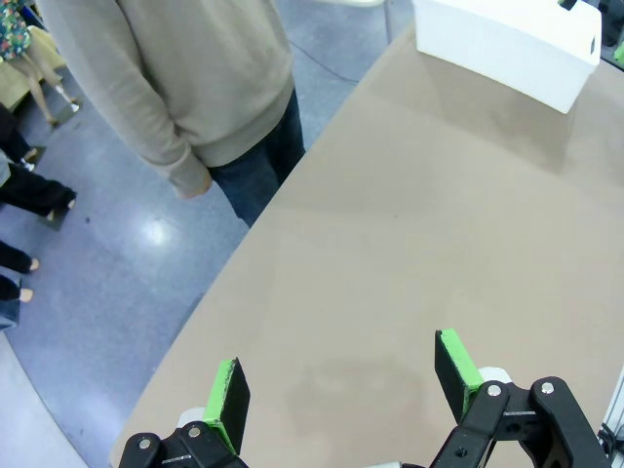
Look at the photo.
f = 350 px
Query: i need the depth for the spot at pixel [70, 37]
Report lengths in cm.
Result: Roughly 30.9 cm.
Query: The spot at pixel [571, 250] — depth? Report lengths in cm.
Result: The depth is 43.1 cm.
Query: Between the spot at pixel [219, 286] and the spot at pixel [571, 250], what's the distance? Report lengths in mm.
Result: They're about 530 mm apart.
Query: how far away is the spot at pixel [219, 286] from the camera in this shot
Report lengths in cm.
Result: Approximately 50.3 cm.
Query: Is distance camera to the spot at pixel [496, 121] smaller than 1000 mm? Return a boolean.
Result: true
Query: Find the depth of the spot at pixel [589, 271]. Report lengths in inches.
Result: Around 16.3 in.
